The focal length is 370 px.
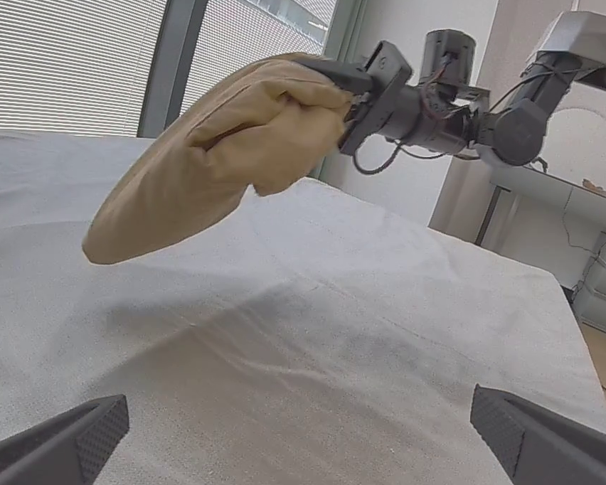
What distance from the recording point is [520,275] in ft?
3.013

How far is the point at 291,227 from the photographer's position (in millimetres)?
762

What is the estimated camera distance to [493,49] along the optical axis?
6.222ft

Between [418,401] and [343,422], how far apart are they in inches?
3.76

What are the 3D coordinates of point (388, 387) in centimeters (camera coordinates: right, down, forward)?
(8.8, 14.9, 36.3)

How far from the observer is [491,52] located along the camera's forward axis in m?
1.861

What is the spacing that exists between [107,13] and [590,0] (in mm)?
2997

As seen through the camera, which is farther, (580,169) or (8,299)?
(580,169)

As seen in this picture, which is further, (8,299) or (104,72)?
(104,72)

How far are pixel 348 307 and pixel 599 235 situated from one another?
2555 millimetres

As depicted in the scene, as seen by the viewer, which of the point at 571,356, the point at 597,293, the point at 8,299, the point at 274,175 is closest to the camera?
the point at 274,175

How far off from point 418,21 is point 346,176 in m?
1.016

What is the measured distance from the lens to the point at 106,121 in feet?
4.159

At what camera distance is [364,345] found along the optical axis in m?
0.424

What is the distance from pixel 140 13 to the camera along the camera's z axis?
1.179 metres

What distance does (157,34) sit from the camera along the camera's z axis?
1.287m

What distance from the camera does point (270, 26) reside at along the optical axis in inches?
65.18

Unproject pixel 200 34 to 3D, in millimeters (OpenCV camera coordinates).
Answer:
(-426, -861, 1356)

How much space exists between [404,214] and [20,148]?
6.190 feet

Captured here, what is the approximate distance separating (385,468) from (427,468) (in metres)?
0.039

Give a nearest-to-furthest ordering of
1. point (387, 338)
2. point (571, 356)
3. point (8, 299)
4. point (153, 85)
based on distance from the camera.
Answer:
point (8, 299), point (387, 338), point (571, 356), point (153, 85)

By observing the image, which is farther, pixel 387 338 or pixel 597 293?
pixel 597 293

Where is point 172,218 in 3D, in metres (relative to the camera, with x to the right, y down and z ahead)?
(-0.097, -0.017, 0.263)
